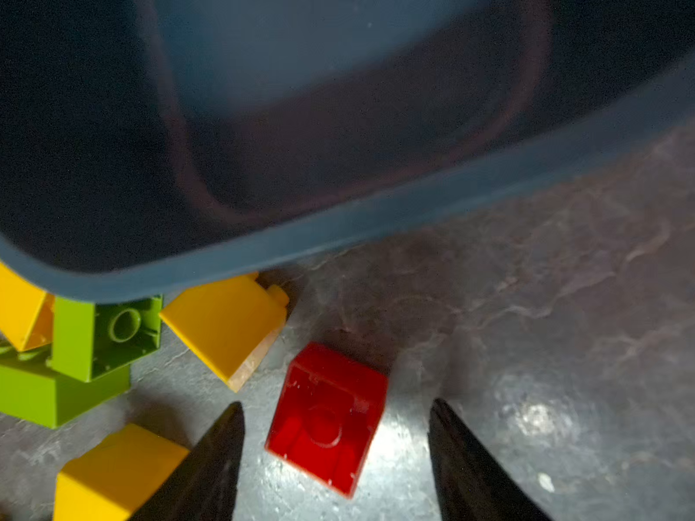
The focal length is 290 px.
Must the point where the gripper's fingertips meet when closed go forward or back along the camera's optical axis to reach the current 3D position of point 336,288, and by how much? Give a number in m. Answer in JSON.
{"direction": "forward", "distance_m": 0.018}

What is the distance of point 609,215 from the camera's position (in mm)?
93

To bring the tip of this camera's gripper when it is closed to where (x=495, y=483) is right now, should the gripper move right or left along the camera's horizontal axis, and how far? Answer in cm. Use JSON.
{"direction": "right", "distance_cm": 3.7}

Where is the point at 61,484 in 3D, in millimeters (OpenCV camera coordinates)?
(-112, 82, 111)

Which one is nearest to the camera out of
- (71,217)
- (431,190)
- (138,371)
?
(431,190)

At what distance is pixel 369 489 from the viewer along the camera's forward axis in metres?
0.117

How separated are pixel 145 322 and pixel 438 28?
0.162 m

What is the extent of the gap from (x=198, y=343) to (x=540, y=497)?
12.4cm

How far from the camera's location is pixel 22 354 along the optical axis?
0.115 meters

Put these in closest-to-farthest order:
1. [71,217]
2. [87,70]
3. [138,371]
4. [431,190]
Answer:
[431,190] → [71,217] → [87,70] → [138,371]

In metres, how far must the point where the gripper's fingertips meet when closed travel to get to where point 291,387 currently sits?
0.016

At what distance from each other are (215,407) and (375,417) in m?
0.079

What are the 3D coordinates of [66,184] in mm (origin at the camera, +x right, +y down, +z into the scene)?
(-78, -20, 77)

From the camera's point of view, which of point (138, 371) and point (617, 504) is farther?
point (138, 371)

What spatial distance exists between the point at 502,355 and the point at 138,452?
0.154 meters

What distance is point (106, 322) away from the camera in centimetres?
10.9

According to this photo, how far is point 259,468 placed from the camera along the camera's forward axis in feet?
0.417

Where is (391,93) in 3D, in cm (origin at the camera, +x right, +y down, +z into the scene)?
(1.5, -5.3, 9.9)

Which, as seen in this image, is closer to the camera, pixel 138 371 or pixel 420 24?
pixel 420 24

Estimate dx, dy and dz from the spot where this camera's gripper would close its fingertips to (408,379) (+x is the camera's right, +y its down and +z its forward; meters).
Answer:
(0.028, -0.007, 0.015)

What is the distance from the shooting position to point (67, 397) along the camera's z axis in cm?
11.3

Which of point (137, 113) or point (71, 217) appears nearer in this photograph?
point (71, 217)

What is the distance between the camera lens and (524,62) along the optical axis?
89 millimetres

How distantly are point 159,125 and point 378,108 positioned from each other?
0.088 meters

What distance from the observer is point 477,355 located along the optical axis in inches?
4.11

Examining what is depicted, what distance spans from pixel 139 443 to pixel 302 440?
0.090 metres

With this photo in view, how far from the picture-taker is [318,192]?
4.21 inches
